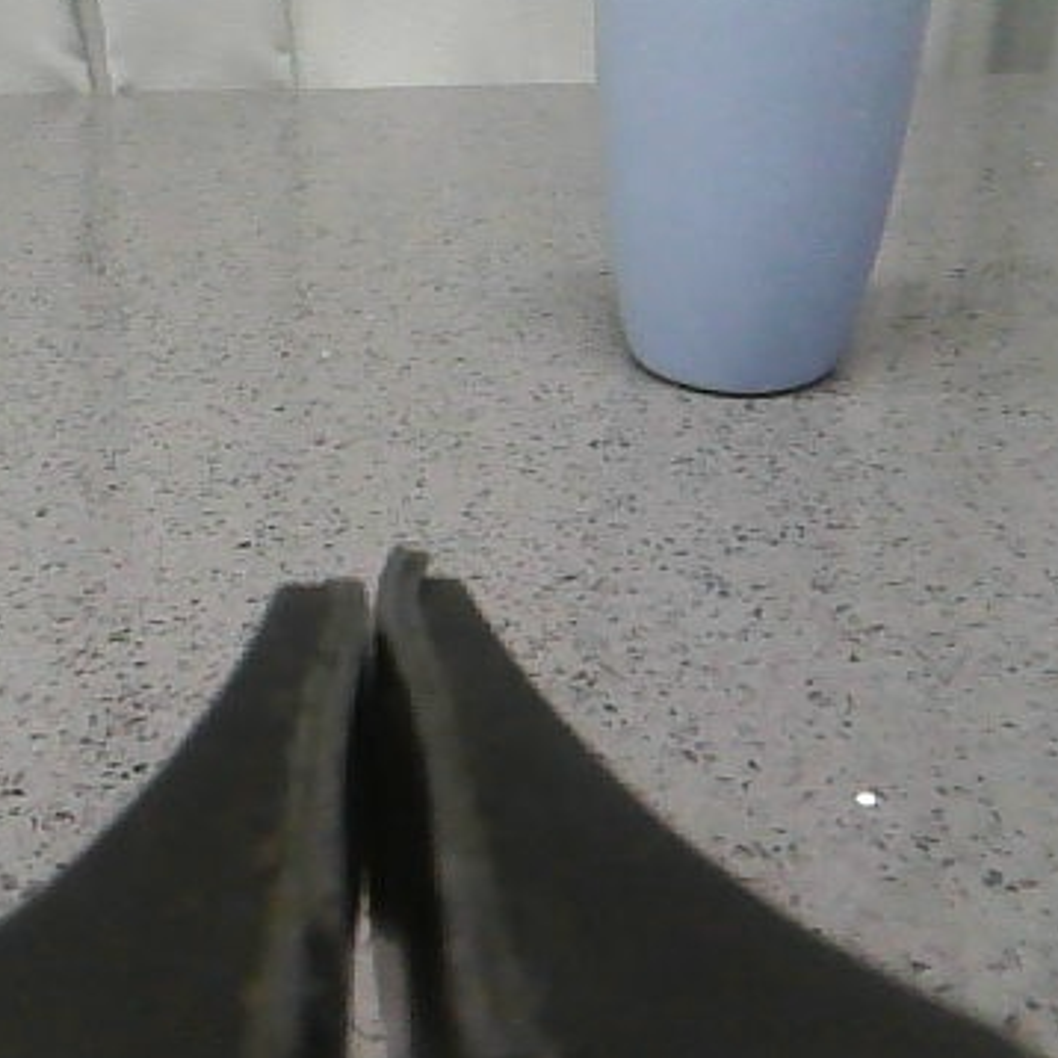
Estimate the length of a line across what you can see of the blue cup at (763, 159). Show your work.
Actual span ≈ 6.8 cm
Edges: (604, 159), (899, 159)
Apparent span = 899 - 604 = 295 px
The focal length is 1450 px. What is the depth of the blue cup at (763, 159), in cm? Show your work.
Distance = focal length · actual span / apparent span = 1450 · 6.8 / 295 = 33.4 cm
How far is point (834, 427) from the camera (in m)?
0.34
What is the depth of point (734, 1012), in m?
0.06
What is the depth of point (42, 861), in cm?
22.0
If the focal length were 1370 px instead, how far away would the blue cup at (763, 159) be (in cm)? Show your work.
Distance = focal length · actual span / apparent span = 1370 · 6.8 / 295 = 31.6 cm
